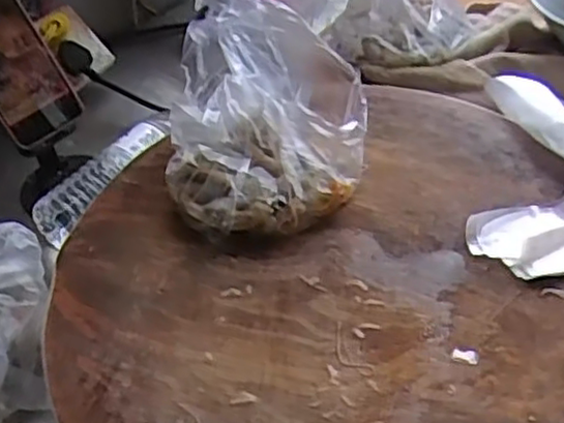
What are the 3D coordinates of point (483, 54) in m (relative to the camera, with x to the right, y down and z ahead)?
(0.222, -0.173, 0.781)

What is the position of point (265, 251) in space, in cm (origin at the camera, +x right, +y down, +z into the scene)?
(-1.3, 3.3, 58.2)

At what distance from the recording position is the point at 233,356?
521 millimetres

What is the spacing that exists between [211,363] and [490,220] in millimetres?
249

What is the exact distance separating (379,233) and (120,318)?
0.217 metres

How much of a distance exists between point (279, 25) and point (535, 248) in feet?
0.902

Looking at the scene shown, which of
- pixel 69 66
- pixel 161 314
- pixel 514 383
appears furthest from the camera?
pixel 69 66

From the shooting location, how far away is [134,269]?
57.6 cm

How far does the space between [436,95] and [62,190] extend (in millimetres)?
373

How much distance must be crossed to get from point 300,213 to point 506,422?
21.9 centimetres

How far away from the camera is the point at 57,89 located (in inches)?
26.82

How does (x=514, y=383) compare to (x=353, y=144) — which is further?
(x=353, y=144)

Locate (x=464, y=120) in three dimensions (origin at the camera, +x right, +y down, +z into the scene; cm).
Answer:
(17.3, -8.6, 67.5)

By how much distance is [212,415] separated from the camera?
1.603ft

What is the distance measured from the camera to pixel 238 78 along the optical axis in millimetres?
621

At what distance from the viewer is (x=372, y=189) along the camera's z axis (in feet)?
2.042

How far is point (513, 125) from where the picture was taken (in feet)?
2.168

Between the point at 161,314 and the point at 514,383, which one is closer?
the point at 514,383

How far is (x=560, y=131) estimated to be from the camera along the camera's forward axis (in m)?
0.618

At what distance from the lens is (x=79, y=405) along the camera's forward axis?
0.495 metres

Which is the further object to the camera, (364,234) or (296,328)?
(364,234)

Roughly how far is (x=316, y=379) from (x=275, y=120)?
21.3cm

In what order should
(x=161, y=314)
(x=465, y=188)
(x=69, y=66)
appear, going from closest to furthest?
(x=161, y=314) < (x=465, y=188) < (x=69, y=66)
